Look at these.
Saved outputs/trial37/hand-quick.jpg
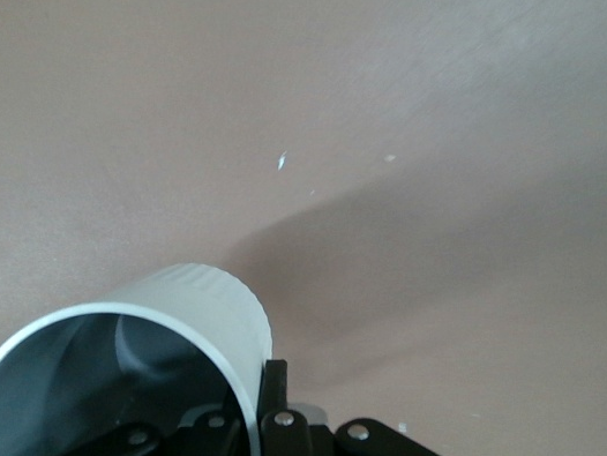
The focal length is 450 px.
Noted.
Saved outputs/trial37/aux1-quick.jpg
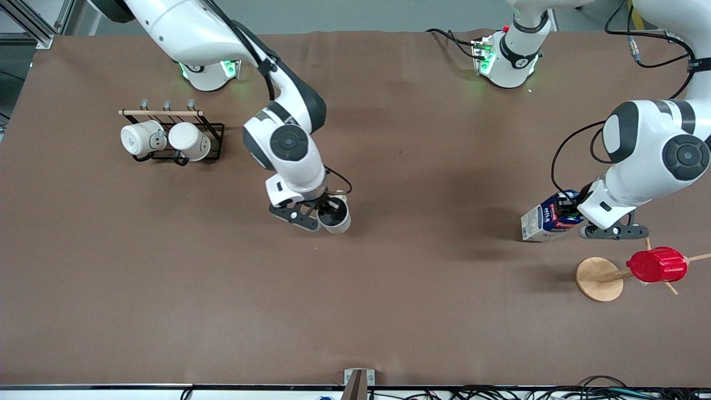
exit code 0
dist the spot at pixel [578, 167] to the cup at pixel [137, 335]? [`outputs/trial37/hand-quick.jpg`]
~24.8 centimetres
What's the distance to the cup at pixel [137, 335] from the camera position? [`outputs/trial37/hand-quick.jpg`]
~19.6 centimetres
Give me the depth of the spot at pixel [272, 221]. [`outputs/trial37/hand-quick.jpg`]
~26.2 centimetres
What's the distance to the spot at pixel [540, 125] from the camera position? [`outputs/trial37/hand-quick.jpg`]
~25.0 centimetres
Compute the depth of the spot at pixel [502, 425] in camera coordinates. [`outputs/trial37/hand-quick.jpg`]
~27.3 centimetres
